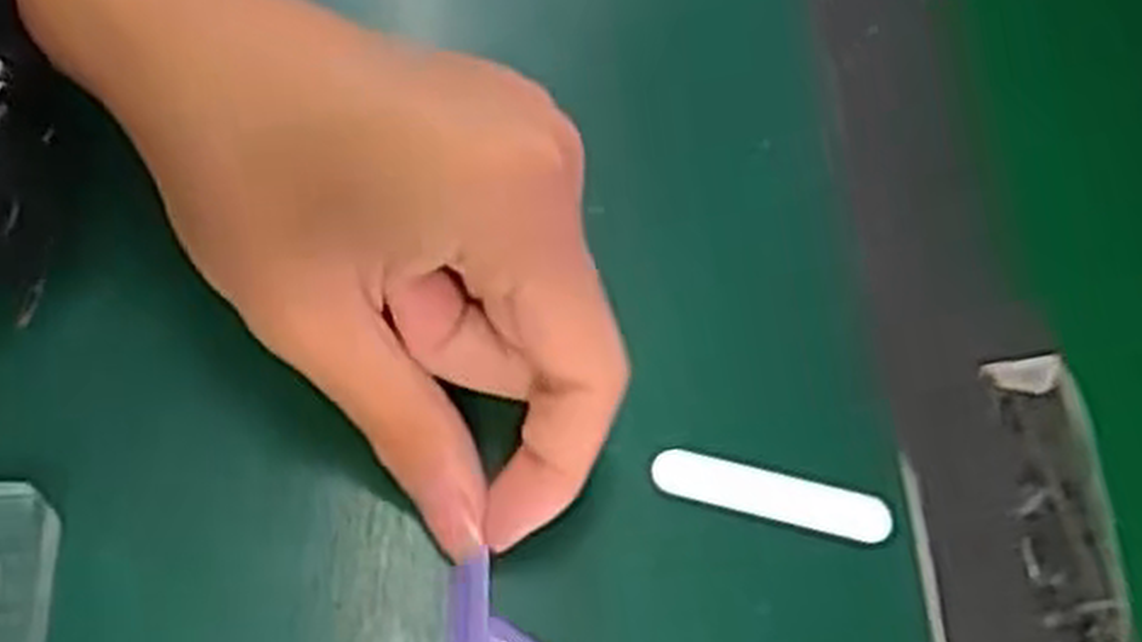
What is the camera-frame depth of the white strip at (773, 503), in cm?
28.1
